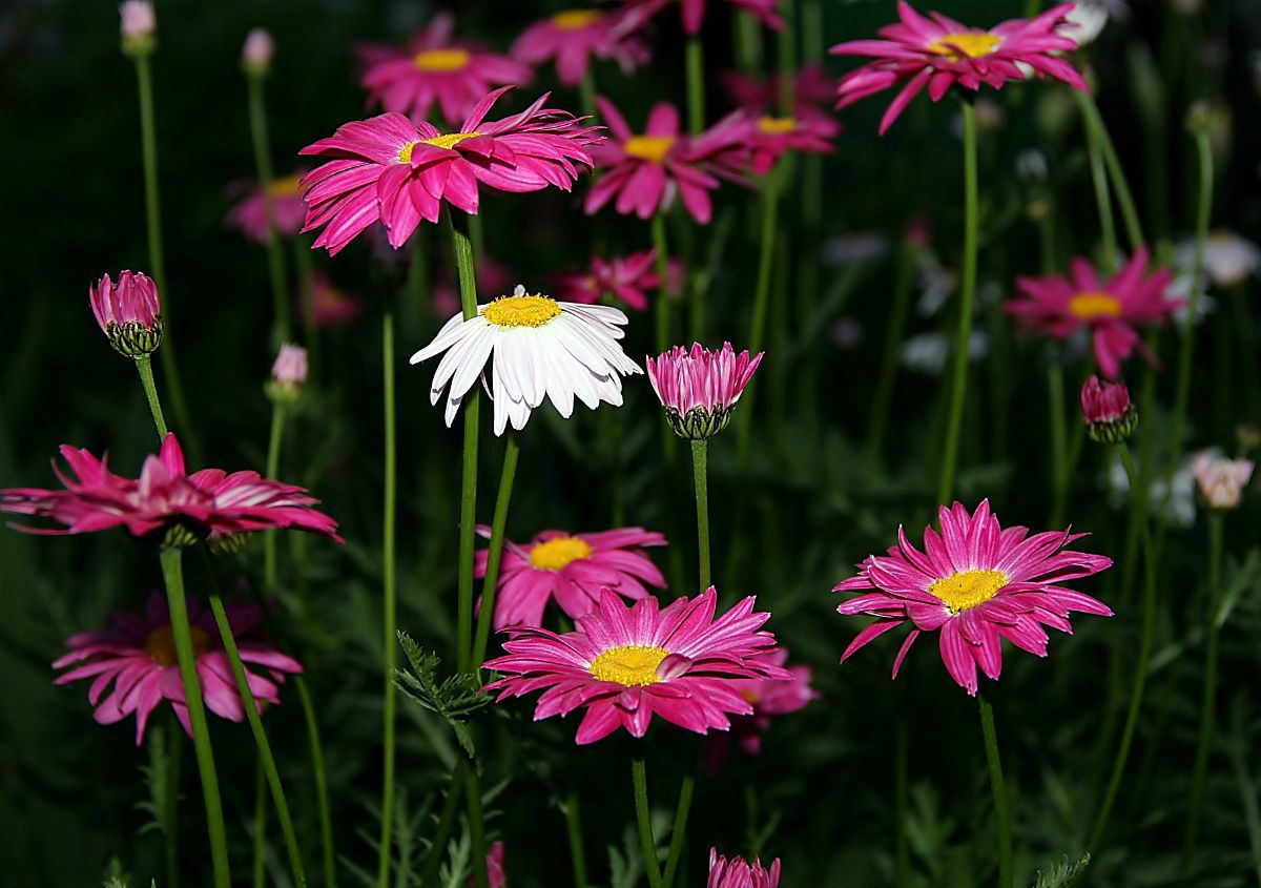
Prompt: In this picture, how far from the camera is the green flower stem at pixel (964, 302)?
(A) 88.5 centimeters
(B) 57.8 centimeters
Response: B

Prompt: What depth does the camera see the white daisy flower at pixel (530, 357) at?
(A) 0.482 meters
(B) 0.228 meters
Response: A

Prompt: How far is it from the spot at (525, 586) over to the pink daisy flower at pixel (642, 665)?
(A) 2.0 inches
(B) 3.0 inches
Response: B

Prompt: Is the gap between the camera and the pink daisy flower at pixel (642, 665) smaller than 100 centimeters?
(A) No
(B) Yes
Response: B

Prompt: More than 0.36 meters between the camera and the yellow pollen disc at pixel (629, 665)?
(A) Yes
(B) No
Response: A

